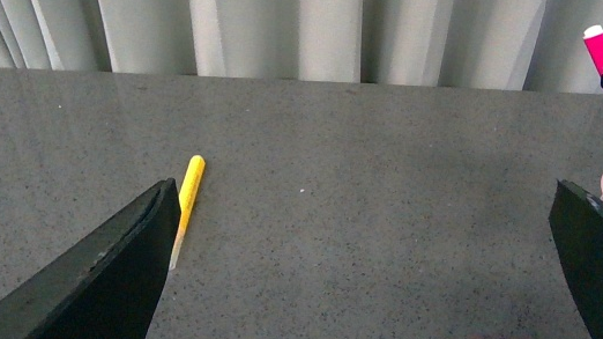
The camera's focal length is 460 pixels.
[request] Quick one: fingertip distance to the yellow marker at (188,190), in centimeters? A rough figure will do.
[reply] approx 37 cm
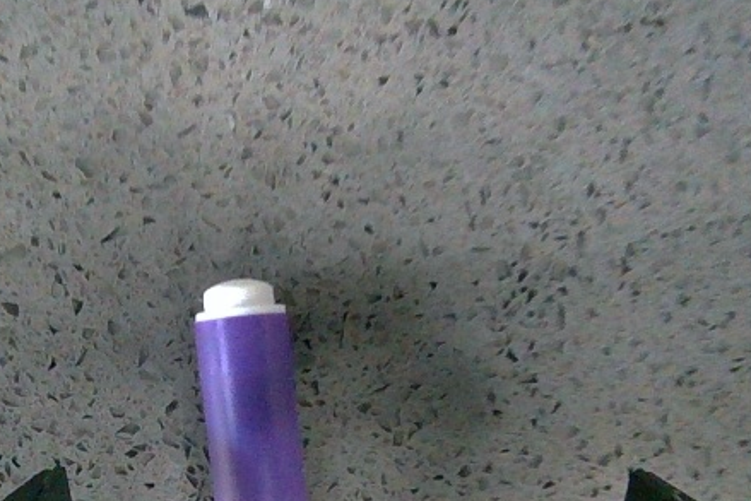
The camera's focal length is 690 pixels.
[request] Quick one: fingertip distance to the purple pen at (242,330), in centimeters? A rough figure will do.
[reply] approx 3 cm
